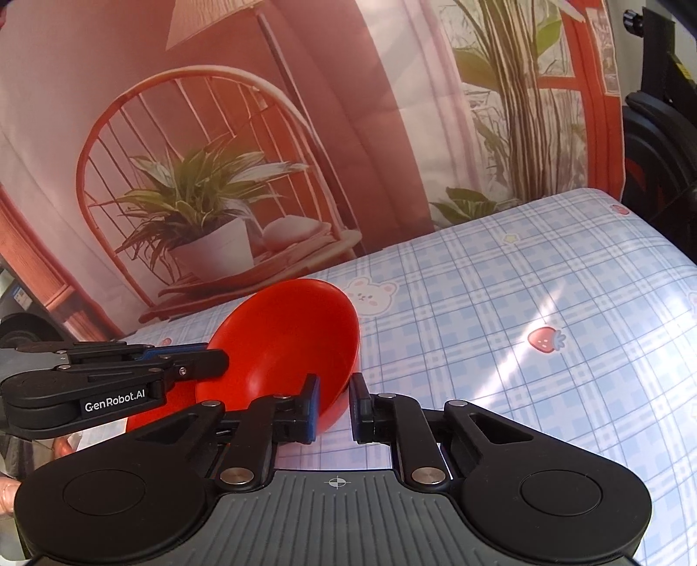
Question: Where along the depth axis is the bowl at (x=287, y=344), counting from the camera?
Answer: Around 20.4 centimeters

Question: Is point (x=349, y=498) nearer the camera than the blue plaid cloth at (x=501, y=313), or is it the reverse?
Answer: Point (x=349, y=498)

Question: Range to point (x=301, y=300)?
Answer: Around 19.7 centimeters

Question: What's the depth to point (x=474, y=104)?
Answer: Around 33.9 centimeters

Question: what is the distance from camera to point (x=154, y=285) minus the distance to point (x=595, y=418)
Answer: Around 38.3 centimeters

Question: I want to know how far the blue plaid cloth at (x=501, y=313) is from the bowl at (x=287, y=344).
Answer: Around 17.2 centimeters

